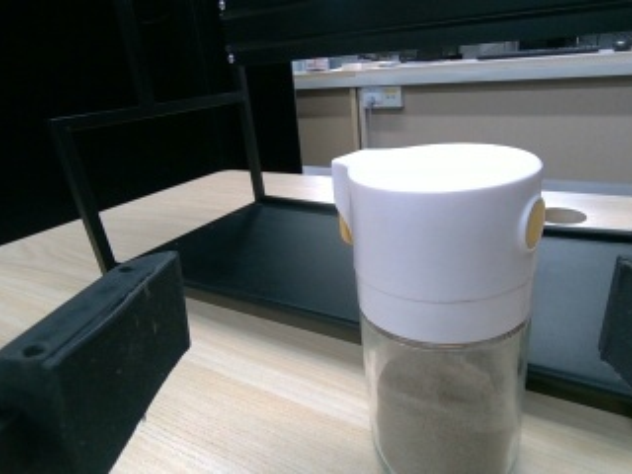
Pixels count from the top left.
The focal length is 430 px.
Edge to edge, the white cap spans 0.055 m.
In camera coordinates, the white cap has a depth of 0.114 m.
